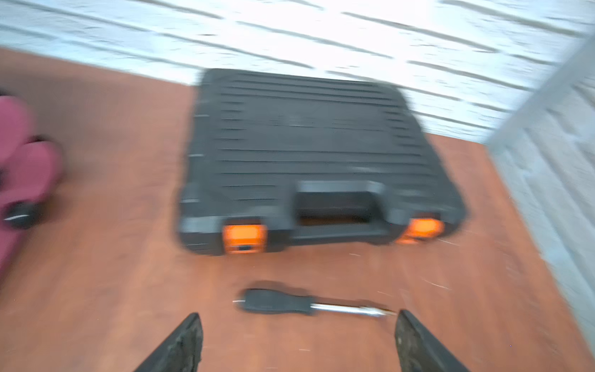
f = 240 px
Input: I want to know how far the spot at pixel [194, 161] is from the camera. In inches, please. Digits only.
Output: 11.0
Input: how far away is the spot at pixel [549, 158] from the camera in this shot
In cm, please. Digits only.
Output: 39.7
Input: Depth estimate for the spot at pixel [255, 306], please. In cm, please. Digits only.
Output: 25.8
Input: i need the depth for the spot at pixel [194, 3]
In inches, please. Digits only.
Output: 14.9
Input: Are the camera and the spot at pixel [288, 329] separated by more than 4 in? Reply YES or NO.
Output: YES.
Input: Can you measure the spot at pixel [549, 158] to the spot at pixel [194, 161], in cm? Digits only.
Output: 55.4
